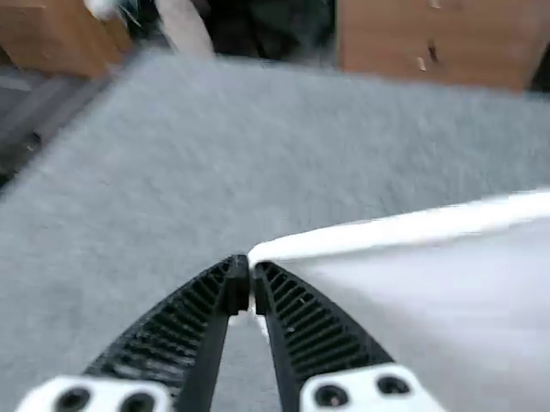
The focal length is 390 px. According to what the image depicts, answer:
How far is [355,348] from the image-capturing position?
0.087m

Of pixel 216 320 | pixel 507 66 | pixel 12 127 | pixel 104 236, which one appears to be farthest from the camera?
pixel 12 127

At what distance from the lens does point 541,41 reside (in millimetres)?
817

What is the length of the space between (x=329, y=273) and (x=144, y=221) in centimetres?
27.5

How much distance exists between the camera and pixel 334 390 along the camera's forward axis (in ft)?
0.242

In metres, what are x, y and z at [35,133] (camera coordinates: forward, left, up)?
(1.628, 0.951, 0.282)

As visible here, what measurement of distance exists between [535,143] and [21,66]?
2187 millimetres

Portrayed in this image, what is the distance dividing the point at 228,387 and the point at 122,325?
106mm

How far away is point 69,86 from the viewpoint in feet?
5.877

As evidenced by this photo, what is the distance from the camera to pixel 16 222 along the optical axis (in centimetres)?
42.7

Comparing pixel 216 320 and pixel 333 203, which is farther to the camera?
pixel 333 203

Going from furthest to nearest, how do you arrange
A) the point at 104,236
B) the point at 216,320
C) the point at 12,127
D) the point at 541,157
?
the point at 12,127
the point at 104,236
the point at 541,157
the point at 216,320

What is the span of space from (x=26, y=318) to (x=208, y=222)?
180 mm

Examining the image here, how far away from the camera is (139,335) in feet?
0.298

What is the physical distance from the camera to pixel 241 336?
0.293 metres

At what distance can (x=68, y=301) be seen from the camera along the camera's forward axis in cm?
34.6

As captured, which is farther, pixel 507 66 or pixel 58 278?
pixel 507 66

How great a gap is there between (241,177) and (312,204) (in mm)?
80

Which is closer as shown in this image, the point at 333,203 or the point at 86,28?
the point at 333,203

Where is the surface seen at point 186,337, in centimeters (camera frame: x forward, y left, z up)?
(9.2, 1.8, -3.2)

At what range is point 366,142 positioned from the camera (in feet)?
1.208

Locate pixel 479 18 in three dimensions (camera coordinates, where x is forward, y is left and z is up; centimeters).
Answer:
(81.5, -44.6, 38.2)
